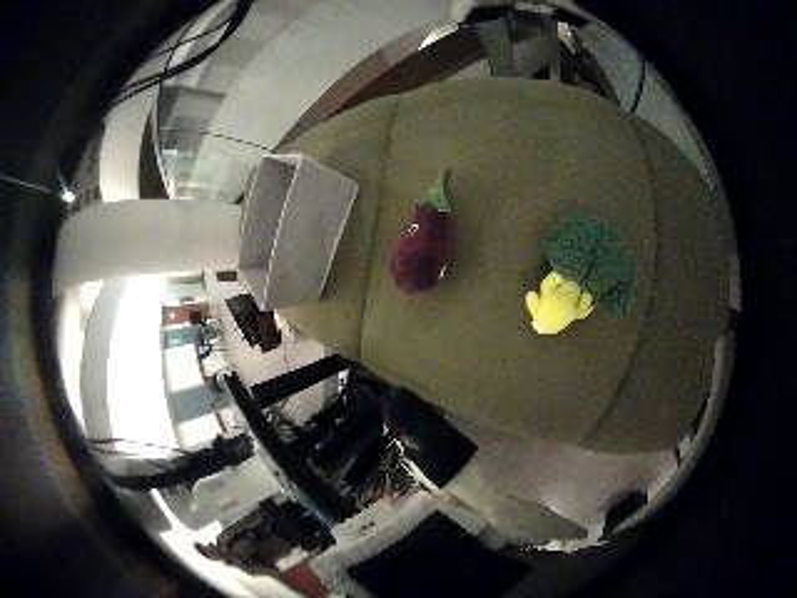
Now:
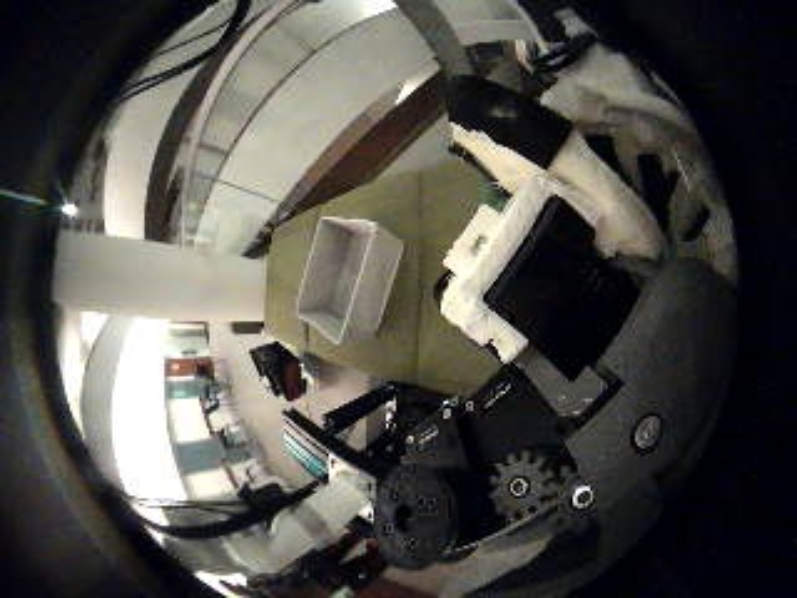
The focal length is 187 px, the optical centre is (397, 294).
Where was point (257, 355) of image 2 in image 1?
[232, 305]
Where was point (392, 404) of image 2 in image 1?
[343, 376]
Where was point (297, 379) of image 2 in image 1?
[272, 331]
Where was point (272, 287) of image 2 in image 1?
[244, 234]
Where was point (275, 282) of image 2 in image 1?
[246, 229]
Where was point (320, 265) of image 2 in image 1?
[264, 212]
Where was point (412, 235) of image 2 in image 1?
[372, 175]
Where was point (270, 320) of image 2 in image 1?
[242, 269]
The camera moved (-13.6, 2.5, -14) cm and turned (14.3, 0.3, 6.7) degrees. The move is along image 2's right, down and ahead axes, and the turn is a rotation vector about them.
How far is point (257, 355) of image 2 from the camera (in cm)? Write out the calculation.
In image 1: (232, 305)
Lens distortion: too large to triangulate
Depth ≈ 117.5 cm
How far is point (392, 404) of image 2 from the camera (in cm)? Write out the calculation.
In image 1: (343, 376)
Lens distortion: too large to triangulate
Depth ≈ 68.4 cm
